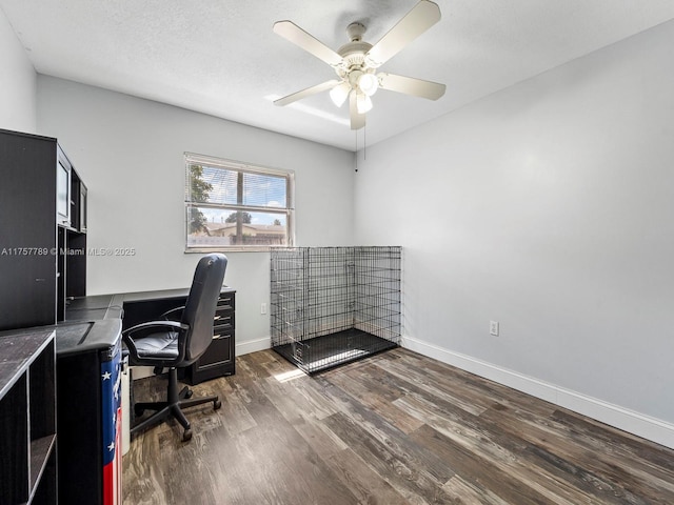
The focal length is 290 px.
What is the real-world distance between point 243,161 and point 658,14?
3.28 metres

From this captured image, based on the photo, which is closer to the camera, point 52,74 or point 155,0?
point 155,0

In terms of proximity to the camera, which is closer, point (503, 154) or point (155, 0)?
point (155, 0)

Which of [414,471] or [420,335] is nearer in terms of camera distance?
[414,471]

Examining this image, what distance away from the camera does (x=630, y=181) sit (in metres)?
1.92

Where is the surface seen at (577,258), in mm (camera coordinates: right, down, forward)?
(1774, 43, 2152)

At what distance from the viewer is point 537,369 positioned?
2365mm

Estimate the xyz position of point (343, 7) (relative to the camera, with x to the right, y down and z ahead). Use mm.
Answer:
(38, -1366, 1629)

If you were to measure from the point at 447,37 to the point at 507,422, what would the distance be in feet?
8.58

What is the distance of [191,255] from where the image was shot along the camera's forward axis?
2.91 m

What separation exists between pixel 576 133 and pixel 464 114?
3.20 ft

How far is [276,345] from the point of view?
340 centimetres

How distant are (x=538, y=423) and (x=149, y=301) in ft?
9.93

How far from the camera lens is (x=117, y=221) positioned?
2531 mm

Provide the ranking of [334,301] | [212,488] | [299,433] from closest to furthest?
[212,488], [299,433], [334,301]

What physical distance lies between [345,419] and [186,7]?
8.99 ft

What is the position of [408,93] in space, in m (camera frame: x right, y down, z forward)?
(0.46, -1.04, 1.90)

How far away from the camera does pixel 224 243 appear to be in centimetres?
314

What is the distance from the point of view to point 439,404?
7.43 feet

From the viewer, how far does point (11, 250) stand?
120cm

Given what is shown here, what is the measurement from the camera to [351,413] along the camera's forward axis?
2137 millimetres

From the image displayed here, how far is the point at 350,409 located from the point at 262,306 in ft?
5.25

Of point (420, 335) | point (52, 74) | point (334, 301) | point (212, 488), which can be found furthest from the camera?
point (334, 301)
